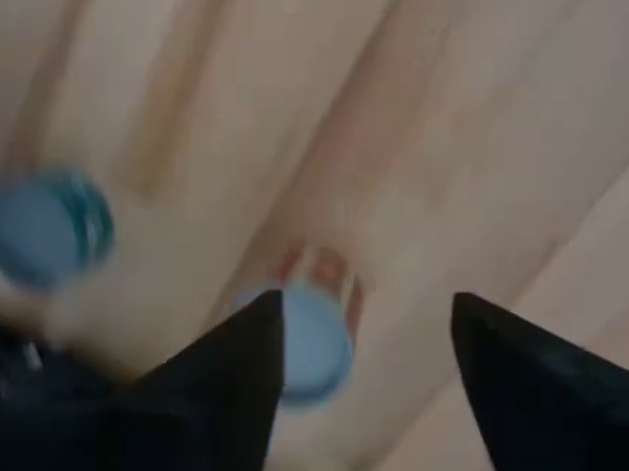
> how far between the spot at (584, 201) and the can at (307, 347)
Report lengths in inches. Return JSON.
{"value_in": 6.5}
> Give the depth of the spot at (307, 28) relative to the camera. Report lengths in inches. Return JSON.
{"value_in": 9.5}
> Which is the more distant of the spot at (461, 181) and the can at (307, 347)? Return JSON.
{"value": "spot at (461, 181)"}
> The spot at (584, 201) is how far from the camera? Report lengths in inches. Return JSON.
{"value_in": 9.7}
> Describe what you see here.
A blurry view looks down on two cylinders with pale round tops, standing on a light wooden surface, with dark gripper fingers at the bottom.
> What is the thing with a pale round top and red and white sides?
It looks like a small can or similar cylinder, though it's too blurry to be certain.
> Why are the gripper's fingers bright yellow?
They aren't yellow; the gripper's fingers are black or very dark.
